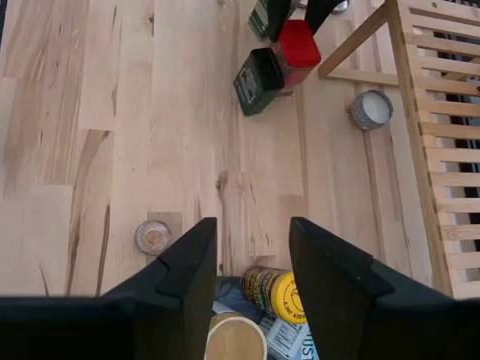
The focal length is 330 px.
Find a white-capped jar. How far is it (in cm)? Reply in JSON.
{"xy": [371, 108], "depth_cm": 50.2}
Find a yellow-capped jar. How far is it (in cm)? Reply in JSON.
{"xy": [269, 293], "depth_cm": 32.6}
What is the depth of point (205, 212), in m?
0.424
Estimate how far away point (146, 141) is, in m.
0.424
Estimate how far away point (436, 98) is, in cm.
38.1
